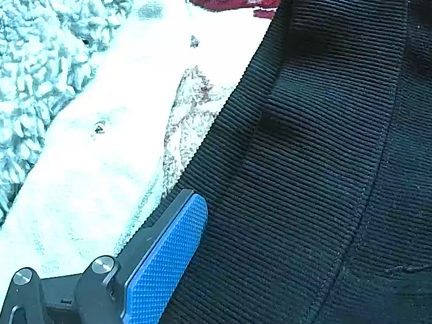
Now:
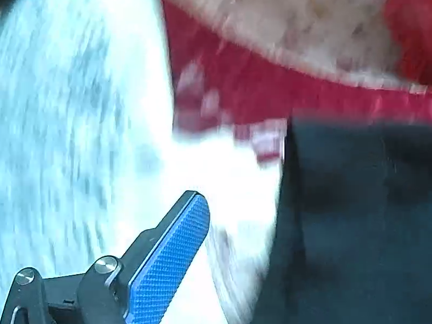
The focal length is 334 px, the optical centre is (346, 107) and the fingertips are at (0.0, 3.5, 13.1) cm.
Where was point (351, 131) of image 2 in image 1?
out of view
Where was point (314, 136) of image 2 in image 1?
out of view
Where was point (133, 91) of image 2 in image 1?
out of view
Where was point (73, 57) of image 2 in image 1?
out of view
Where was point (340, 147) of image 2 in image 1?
out of view
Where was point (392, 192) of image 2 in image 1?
[412, 54]
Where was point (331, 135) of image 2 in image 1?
out of view
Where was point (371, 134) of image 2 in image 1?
out of view
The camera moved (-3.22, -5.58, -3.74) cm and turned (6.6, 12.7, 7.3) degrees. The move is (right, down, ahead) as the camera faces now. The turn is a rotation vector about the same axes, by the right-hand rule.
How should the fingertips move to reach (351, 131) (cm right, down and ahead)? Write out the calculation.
Same point in image 1: out of view, so can't triangulate
Depth by eye ≈ 18.4 cm
Right of the camera = (x − centre x) × depth / focal length = (351 − 346) × 18.4 / 334 = 0.3 cm
Down from the camera = (y − centre y) × depth / focal length = (131 − 107) × 18.4 / 334 = 1.3 cm
Offset = (right, down, depth) − fingertips = (0.3, 1.3, 18.4) − (0.0, 3.5, 13.1) = (0.3, -2.2, 5.3) cm
Between the fingers? no
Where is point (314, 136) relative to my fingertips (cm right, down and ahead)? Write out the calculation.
Same point in image 1: out of view, so can't triangulate
Depth by eye ≈ 17.5 cm
Right of the camera = (x − centre x) × depth / focal length = (314 − 346) × 17.5 / 334 = -1.7 cm
Down from the camera = (y − centre y) × depth / focal length = (136 − 107) × 17.5 / 334 = 1.5 cm
Offset = (right, down, depth) − fingertips = (-1.7, 1.5, 17.5) − (0.0, 3.5, 13.1) = (-1.7, -2.0, 4.4) cm
Between the fingers? no
